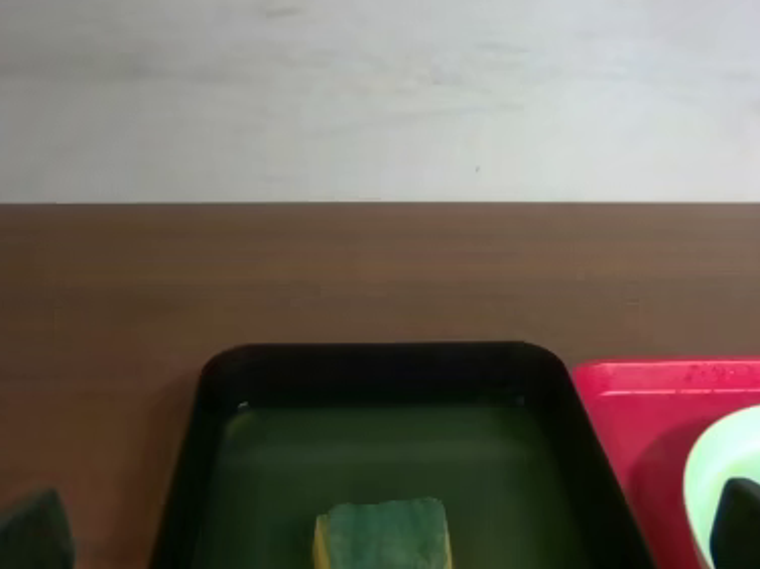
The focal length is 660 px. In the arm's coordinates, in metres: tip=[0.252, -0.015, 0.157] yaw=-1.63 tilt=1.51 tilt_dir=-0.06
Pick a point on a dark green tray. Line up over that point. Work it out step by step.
Dark green tray: pixel (335, 424)
Where the gripper would land: below the image
Error right in the image ≈ -0.026 m
Error up in the image ≈ 0.205 m
Image right, in the arm's axes = (cos(yaw), sin(yaw)) = (cos(-1.63), sin(-1.63)) = (-0.059, -0.998)
Image up, in the arm's axes = (-sin(yaw), cos(yaw)) = (0.998, -0.059)
Move = error right × image right + error up × image up = -0.026 × (-0.059, -0.998) + 0.205 × (0.998, -0.059) = (0.206, 0.014) m
New position = tip + move = (0.252, -0.015) + (0.206, 0.014) = (0.458, -0.001) m
Length of the move = √(0.206² + 0.014²) = 0.206 m
Lined up already (within 0.02 m)? 0.206 ≥ 0.02, so no
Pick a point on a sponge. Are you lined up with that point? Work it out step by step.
Sponge: pixel (384, 559)
Where the gripper would land: below the image
Error right in the image ≈ 0.001 m
Error up in the image ≈ 0.101 m
Image right, in the arm's axes = (cos(yaw), sin(yaw)) = (cos(-1.63), sin(-1.63)) = (-0.059, -0.998)
Image up, in the arm's axes = (-sin(yaw), cos(yaw)) = (0.998, -0.059)
Move = error right × image right + error up × image up = 0.001 × (-0.059, -0.998) + 0.101 × (0.998, -0.059) = (0.101, -0.007) m
New position = tip + move = (0.252, -0.015) + (0.101, -0.007) = (0.353, -0.022) m
Length of the move = √(0.101² + (-0.007)²) = 0.101 m
Lined up (within 0.02 m)? 0.101 ≥ 0.02, so no
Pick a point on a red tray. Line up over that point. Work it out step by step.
Red tray: pixel (652, 400)
Where the gripper would land: below the image
Error right in the image ≈ 0.156 m
Error up in the image ≈ 0.235 m
Image right, in the arm's axes = (cos(yaw), sin(yaw)) = (cos(-1.63), sin(-1.63)) = (-0.059, -0.998)
Image up, in the arm's axes = (-sin(yaw), cos(yaw)) = (0.998, -0.059)
Move = error right × image right + error up × image up = 0.156 × (-0.059, -0.998) + 0.235 × (0.998, -0.059) = (0.225, -0.170) m
New position = tip + move = (0.252, -0.015) + (0.225, -0.170) = (0.477, -0.185) m
Length of the move = √(0.225² + (-0.170)²) = 0.282 m
Lined up already (within 0.02 m)? 0.282 ≥ 0.02, so no
